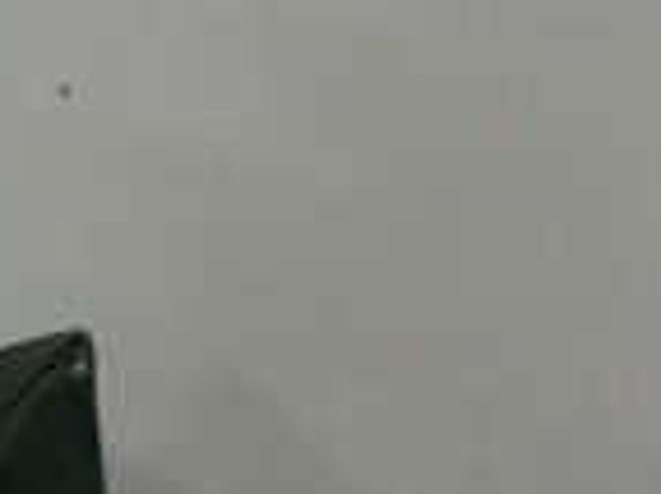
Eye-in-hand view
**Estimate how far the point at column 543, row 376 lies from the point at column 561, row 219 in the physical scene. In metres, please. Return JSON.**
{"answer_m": 0.022}

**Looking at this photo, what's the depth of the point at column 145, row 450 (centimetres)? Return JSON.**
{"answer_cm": 11.1}

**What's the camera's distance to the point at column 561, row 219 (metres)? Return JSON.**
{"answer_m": 0.123}

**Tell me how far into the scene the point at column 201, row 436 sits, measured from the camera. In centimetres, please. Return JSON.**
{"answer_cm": 11.1}

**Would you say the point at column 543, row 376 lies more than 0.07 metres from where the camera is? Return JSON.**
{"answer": true}

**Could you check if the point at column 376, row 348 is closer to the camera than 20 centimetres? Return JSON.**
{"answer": true}

